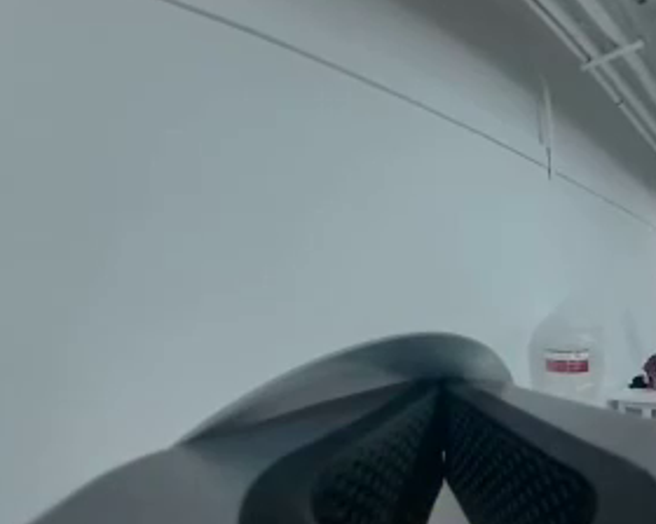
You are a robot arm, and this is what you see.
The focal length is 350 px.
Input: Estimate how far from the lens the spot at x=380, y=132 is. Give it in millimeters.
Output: 1166
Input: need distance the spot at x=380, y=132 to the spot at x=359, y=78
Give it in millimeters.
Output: 215
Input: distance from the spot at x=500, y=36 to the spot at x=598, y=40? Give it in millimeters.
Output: 586
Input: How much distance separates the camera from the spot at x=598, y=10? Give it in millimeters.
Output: 1071
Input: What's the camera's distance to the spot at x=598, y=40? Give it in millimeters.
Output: 1308
